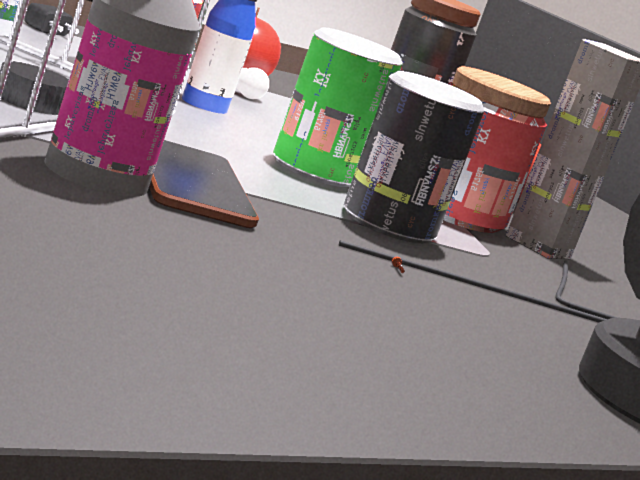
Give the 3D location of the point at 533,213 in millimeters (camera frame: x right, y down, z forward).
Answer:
(173, -21, 1223)

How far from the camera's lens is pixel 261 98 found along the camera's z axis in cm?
144.3

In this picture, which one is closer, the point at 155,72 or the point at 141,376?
the point at 141,376

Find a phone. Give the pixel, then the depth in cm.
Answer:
(200, 185), 102.2 cm

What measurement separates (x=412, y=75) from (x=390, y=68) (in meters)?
0.059

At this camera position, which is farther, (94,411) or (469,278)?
(469,278)

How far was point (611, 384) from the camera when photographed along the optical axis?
2.933 feet

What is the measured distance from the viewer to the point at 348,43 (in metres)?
1.166

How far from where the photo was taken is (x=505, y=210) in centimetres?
121.6

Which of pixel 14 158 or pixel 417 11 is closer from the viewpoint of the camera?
pixel 14 158

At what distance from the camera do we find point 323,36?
1174mm

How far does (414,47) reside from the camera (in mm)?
1303

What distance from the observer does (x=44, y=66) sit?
100.6cm

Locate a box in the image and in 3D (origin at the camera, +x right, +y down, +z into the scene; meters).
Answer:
[576,150], at (0.203, -0.071, 1.199)

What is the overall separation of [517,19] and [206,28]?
55.0 cm

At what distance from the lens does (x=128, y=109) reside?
94.9 centimetres

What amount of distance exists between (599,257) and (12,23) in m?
0.543

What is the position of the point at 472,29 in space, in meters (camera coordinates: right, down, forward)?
(0.133, -0.183, 1.316)

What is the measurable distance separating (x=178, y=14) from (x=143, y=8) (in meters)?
0.023
